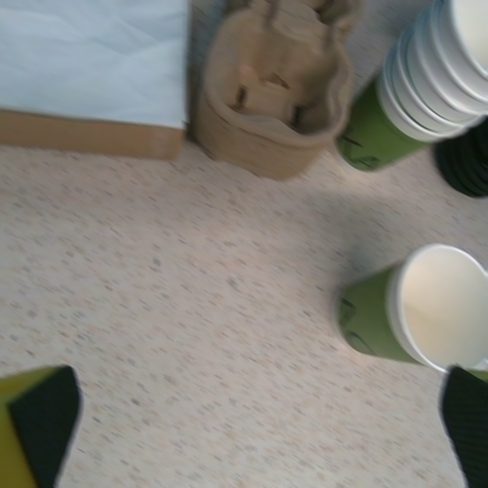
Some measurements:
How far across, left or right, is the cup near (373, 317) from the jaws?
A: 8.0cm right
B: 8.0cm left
A

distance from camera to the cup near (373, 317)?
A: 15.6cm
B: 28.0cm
B

